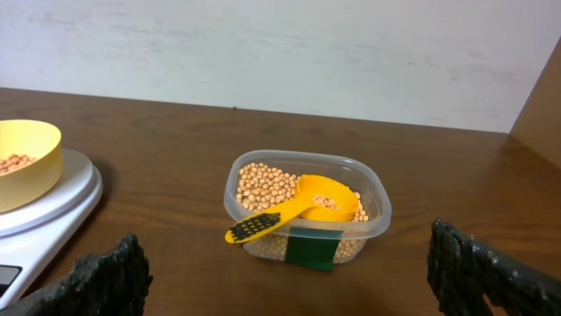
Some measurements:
Operator: Does the ray from the fingers go within 4 cm of the scoop at (264, 222)? Answer yes or no.
Robot: no
Operator: Tool tip moves 20 cm along its heading. Still short of the scoop at (264, 222) afterwards? Answer yes or no.
Robot: no
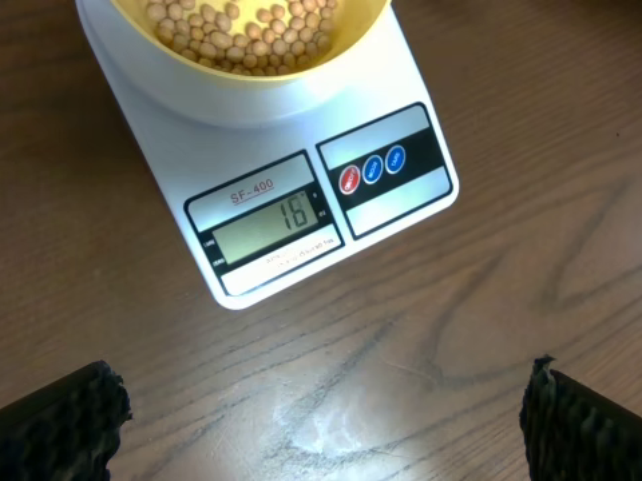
Operator: Tool tip moves 20 cm along its heading. Still short of the scale at (292, 189) afterwards? Answer yes or no.
Robot: no
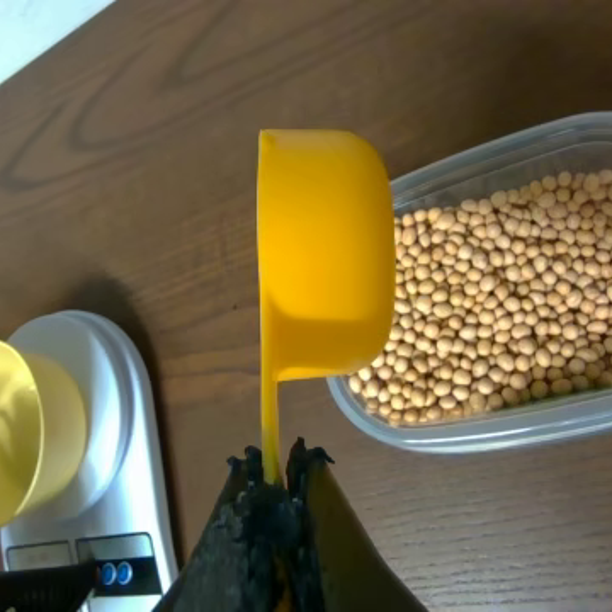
Operator: Tool tip moves 4.3 cm along its heading. Still short of the yellow scoop at (323, 181) afterwards? Answer yes or no.
Robot: no
